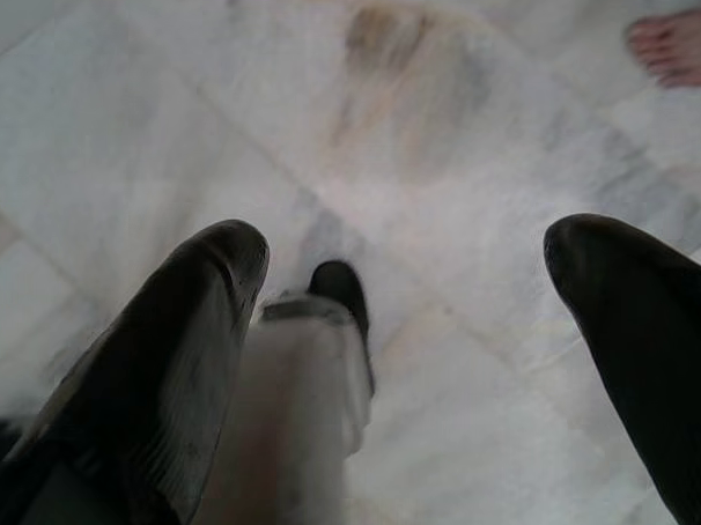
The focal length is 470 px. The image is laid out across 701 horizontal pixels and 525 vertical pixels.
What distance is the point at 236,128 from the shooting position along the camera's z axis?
2.101ft

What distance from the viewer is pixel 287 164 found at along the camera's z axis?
64.1 cm

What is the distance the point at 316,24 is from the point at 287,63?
6.4 centimetres

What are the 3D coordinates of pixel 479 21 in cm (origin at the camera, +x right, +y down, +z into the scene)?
(17.1, -32.0, 61.5)

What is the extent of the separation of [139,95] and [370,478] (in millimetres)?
621

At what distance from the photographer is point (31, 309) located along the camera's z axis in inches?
26.39

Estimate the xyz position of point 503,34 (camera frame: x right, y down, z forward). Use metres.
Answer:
(0.203, -0.302, 0.615)

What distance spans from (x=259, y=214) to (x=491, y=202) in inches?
12.43

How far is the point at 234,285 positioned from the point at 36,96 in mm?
743

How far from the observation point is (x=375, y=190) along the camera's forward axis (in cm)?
64.0

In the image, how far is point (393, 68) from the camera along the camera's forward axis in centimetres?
62.6

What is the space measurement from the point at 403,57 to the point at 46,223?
0.547 m

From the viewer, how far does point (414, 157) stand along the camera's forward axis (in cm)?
63.5

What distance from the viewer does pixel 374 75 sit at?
0.628 metres

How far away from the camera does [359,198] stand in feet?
2.105

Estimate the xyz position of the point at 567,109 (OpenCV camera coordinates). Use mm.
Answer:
(290, -205, 623)

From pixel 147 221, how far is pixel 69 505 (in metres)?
0.646

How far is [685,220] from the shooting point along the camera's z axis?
2.115 ft
